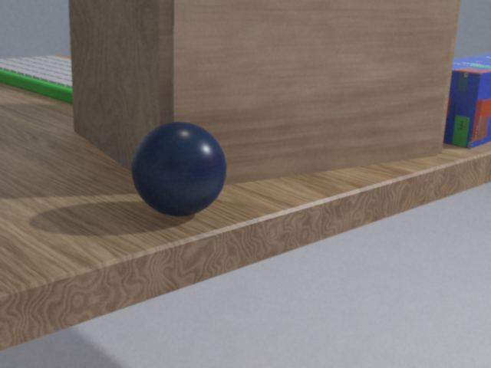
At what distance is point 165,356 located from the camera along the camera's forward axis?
5.148ft

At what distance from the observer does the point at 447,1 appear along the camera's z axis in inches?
20.99

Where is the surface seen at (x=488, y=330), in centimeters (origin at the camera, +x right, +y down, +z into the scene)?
(61.9, 37.4, 173.7)

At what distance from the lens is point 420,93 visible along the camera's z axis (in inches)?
21.47

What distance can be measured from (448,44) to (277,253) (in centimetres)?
23.9

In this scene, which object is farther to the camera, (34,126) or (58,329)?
(34,126)

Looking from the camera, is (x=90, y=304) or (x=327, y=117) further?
(x=327, y=117)

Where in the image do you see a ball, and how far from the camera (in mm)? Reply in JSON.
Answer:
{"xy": [179, 169], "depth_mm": 381}

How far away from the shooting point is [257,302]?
184.2cm

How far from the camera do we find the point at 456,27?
21.67 inches

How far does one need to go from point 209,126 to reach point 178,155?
7.9cm

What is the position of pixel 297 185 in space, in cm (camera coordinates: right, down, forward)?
(3.7, 0.1, 48.2)

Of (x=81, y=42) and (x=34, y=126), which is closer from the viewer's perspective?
(x=81, y=42)

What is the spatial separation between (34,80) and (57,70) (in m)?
0.064

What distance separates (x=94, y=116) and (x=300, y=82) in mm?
179

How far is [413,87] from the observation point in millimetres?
540

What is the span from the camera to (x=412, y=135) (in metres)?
0.554

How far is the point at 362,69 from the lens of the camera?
0.509m
